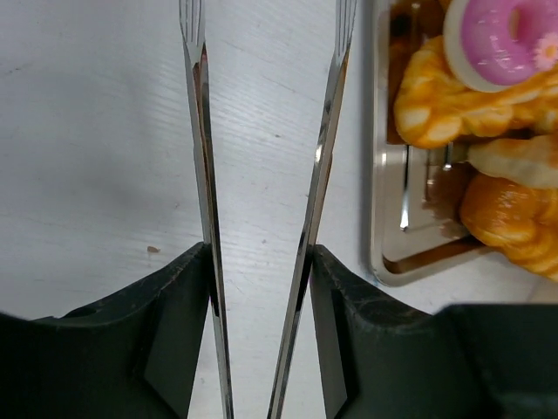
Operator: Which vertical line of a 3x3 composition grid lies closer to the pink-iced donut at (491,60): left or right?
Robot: right
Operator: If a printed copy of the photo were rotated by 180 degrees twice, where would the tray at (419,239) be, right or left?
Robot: right
